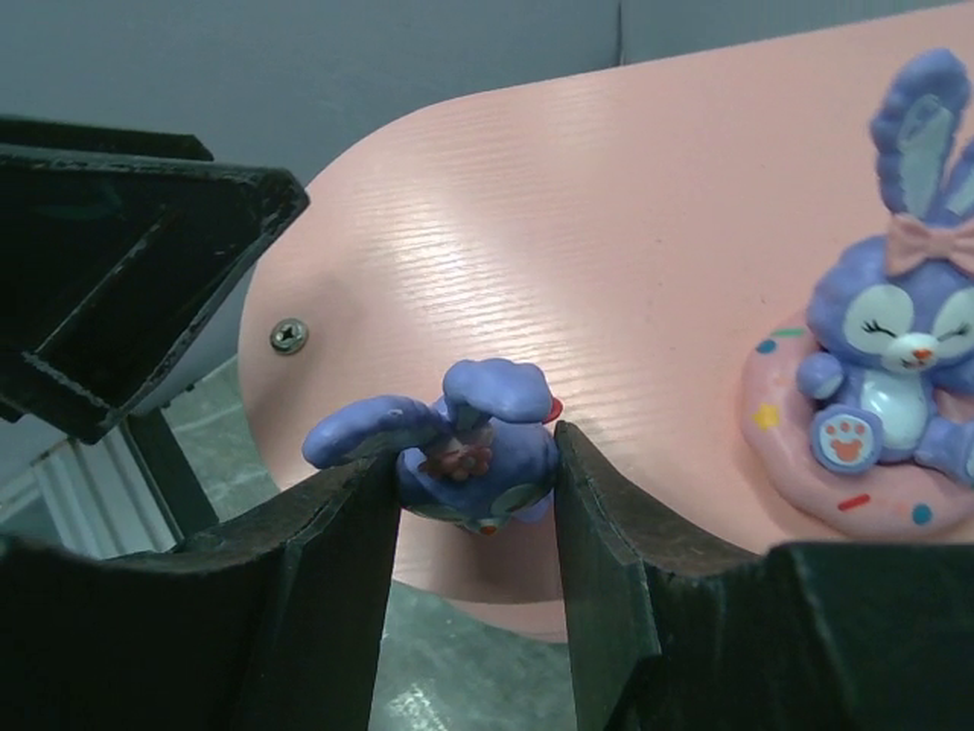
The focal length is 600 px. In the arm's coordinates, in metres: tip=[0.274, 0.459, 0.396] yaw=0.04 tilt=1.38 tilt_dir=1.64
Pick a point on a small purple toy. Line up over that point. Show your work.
Small purple toy: pixel (478, 453)
Where the gripper would land: (477, 436)
Gap right in the image ≈ 0.005 m
Gap up in the image ≈ -0.013 m
Image right, in the arm's axes = (cos(yaw), sin(yaw)) = (cos(0.04), sin(0.04)) = (0.999, 0.040)
Image up, in the arm's axes = (-sin(yaw), cos(yaw)) = (-0.040, 0.999)
Move = gap right × image right + gap up × image up = 0.005 × (0.999, 0.040) + (-0.013) × (-0.040, 0.999) = (0.006, -0.013) m
Goal = tip + move = (0.274, 0.459) + (0.006, -0.013) = (0.280, 0.446) m
Length of the move = √(0.006² + (-0.013)²) = 0.014 m
Already lined up (within 0.02 m)? 0.014 < 0.02, so yes
